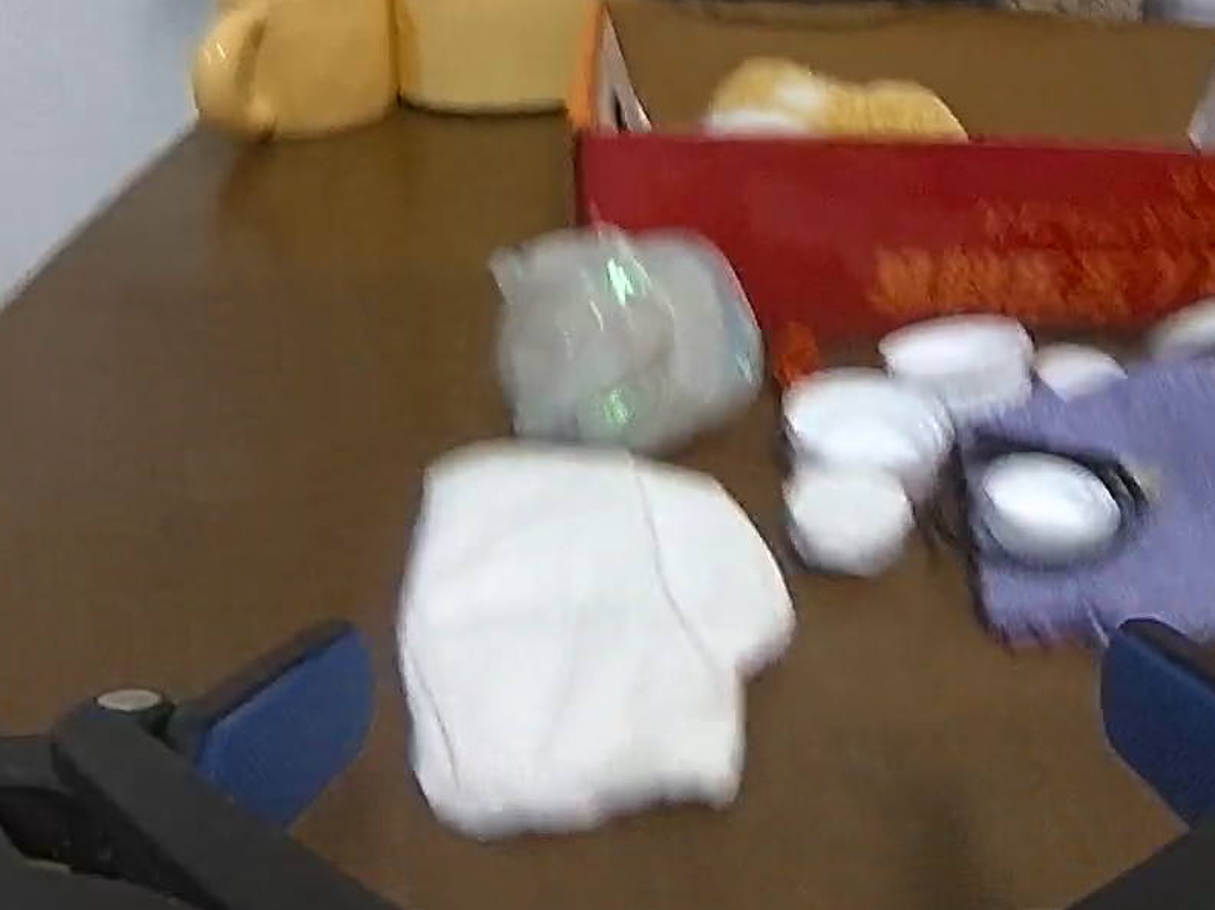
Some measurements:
depth of the white cloth = 22.8 cm
the white cloth width = 8.0 cm
estimated 3D distance, the white cloth at (x=590, y=607) to the red cardboard box at (x=1134, y=170) = 20.9 cm
